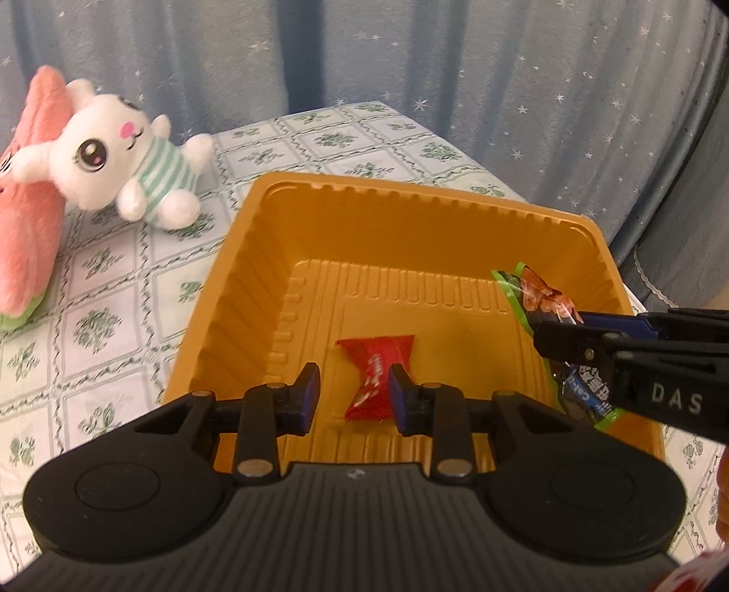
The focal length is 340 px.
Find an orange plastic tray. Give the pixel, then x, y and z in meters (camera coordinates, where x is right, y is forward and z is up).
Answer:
[254,254], at (-0.063, 0.205, 0.021)

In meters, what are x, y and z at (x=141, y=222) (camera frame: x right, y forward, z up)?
(-0.224, 0.300, 0.069)

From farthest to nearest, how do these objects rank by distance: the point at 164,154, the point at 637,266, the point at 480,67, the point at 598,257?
the point at 637,266
the point at 480,67
the point at 164,154
the point at 598,257

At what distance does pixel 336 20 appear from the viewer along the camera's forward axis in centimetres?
41.4

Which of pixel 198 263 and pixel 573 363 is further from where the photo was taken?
pixel 198 263

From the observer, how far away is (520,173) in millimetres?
692

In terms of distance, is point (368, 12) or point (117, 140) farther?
point (368, 12)

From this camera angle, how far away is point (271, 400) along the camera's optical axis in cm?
9.1

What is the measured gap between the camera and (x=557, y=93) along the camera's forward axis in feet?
1.696

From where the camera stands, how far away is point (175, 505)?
0.146 ft

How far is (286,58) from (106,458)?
1.840 feet

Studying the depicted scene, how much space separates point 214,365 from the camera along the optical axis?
0.519 ft

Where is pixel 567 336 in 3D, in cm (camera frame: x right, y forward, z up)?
(10.2, 14.1, -2.3)

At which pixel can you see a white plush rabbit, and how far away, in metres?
(123,159), 0.220 metres

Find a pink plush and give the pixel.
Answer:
(28,218)

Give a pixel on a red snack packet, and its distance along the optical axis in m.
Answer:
(373, 364), 0.183 m

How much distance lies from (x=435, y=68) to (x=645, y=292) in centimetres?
97.1

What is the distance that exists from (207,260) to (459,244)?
0.670 ft

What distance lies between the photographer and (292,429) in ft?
0.307

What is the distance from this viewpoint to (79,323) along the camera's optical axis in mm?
220

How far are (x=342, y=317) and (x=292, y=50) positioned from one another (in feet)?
1.492
